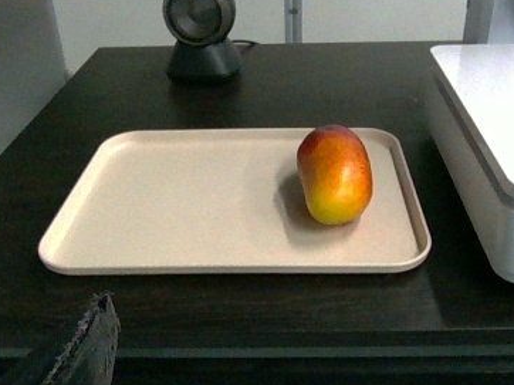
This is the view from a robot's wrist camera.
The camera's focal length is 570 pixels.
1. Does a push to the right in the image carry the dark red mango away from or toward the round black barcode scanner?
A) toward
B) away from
B
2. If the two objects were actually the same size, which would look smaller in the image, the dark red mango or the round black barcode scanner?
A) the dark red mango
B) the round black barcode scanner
B
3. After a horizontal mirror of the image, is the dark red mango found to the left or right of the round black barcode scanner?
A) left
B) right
A
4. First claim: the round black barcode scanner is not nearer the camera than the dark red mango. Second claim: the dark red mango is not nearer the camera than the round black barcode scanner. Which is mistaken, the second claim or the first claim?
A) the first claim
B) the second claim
B
